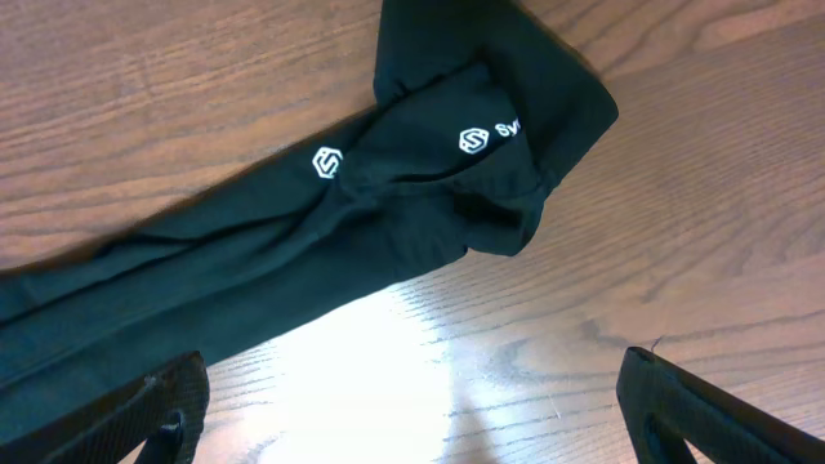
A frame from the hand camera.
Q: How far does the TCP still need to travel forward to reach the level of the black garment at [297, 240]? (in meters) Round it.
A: 0.21 m
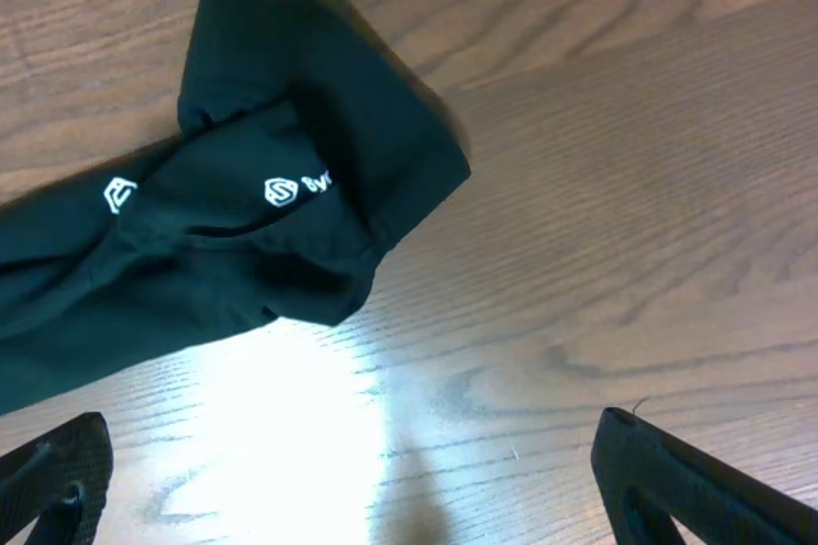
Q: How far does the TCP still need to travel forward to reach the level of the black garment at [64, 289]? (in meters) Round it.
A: 0.19 m
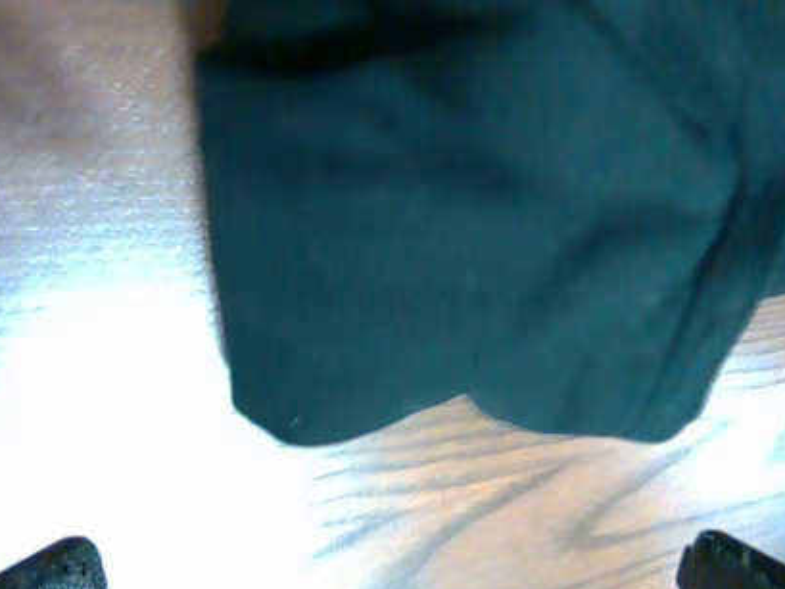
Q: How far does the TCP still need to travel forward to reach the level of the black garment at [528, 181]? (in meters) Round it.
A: 0.12 m
